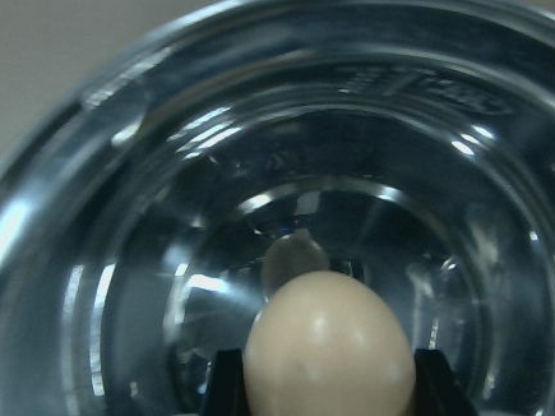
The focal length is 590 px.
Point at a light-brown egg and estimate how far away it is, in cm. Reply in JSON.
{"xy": [329, 366], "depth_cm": 13.2}
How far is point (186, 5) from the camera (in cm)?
28.7
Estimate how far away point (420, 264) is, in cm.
25.6
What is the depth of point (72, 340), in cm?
20.0
